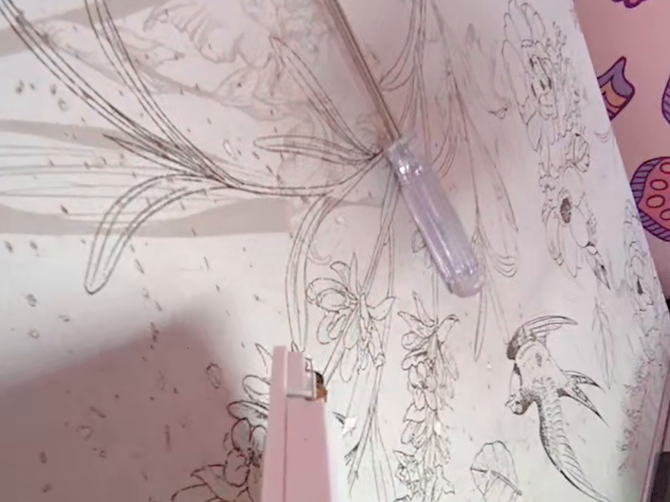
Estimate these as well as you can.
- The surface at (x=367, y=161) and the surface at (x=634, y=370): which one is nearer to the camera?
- That would be the surface at (x=367, y=161).
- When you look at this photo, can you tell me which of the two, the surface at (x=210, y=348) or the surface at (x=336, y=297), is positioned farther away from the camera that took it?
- The surface at (x=336, y=297) is more distant.
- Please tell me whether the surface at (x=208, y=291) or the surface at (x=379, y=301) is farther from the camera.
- The surface at (x=379, y=301) is deeper.
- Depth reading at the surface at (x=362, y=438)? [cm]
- Looks like 22.7 cm.
